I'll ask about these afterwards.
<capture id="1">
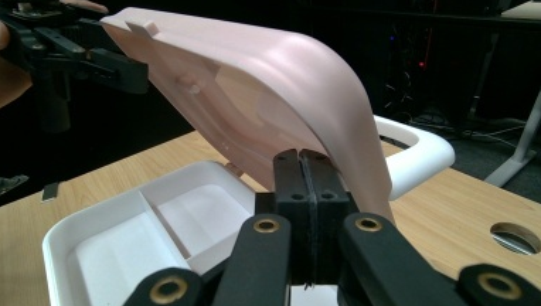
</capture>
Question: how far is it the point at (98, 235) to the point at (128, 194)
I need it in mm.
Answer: 42

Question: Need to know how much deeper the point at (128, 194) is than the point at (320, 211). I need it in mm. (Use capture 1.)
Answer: 201

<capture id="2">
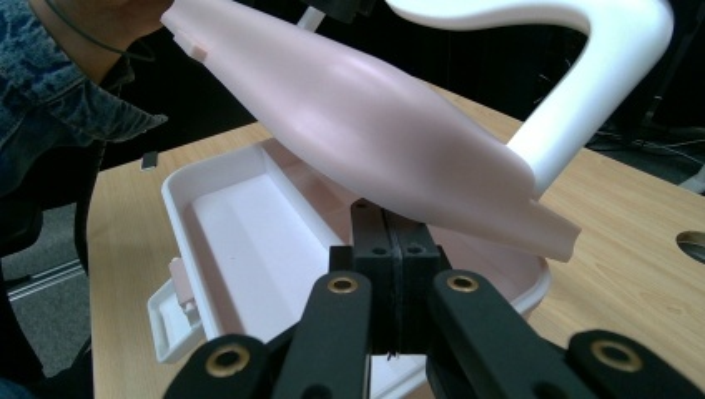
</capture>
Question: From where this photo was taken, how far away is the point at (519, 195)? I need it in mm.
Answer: 95

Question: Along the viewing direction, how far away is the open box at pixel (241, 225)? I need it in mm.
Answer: 249

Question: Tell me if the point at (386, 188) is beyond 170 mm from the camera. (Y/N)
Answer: N.

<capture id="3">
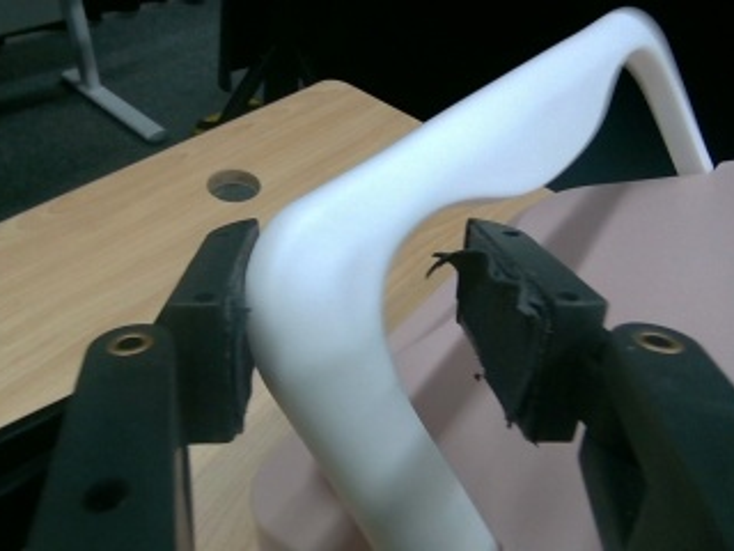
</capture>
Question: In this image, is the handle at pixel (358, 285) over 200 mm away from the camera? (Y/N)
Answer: N.

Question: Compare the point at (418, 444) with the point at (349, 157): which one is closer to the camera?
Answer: point at (418, 444)

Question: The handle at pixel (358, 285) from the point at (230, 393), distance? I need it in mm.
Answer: 31

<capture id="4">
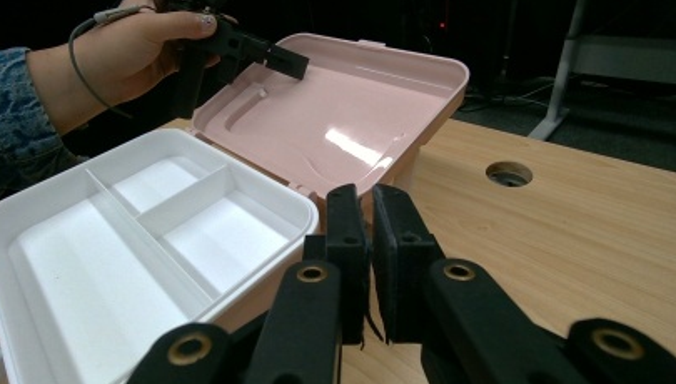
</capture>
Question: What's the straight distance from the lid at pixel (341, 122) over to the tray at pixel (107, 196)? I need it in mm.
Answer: 194

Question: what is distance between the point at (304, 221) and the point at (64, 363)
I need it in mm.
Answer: 144

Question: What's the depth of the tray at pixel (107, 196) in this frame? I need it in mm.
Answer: 264

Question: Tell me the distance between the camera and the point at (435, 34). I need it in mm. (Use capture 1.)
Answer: 1820

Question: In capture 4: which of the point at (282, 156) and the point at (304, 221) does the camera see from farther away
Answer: point at (282, 156)

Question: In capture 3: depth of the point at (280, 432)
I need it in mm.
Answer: 308

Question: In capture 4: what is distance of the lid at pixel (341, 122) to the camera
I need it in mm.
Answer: 325

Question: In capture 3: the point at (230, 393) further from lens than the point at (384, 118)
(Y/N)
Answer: N.

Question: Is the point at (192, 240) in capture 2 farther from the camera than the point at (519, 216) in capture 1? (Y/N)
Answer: N.

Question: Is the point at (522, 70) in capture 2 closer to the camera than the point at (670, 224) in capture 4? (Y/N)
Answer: N.

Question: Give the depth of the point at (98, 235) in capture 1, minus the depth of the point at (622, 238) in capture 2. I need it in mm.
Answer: -86

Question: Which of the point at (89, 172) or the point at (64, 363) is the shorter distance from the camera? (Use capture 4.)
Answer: point at (64, 363)

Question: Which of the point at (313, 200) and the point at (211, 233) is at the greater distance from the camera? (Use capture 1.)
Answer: point at (211, 233)

